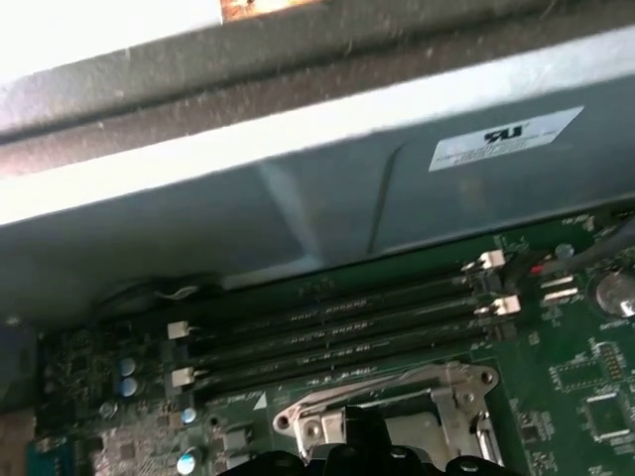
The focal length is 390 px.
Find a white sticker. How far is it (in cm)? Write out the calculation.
Pixel: (507, 140)
Edge pixels: (431, 157), (567, 124)
Span in pixels = √((567 − 431)² + (157 − 124)²) = 140 px
Actual span ≈ 3.0 cm
Depth = focal length × actual span / span in pixels = 390 × 3.0 / 140 = 8.4 cm
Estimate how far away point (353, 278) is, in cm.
19.0
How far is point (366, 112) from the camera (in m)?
0.046
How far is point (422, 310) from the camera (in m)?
0.182
